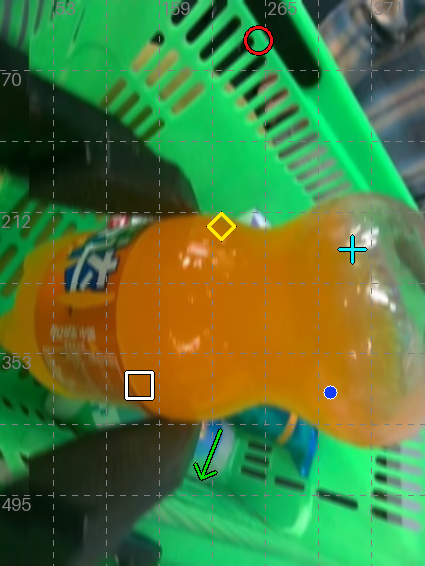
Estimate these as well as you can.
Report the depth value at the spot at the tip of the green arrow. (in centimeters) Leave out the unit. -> 27.3
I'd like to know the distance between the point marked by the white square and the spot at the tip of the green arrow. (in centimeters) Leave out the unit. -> 22.9
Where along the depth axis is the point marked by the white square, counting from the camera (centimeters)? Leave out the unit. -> 8.4
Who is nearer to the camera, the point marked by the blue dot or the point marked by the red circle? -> point marked by the blue dot
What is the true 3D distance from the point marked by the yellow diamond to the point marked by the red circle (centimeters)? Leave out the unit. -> 18.2
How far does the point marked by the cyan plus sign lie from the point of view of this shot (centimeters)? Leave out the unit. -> 7.0
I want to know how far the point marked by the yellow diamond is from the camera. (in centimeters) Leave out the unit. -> 8.8
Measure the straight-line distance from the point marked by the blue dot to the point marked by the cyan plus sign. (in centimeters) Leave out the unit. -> 3.0
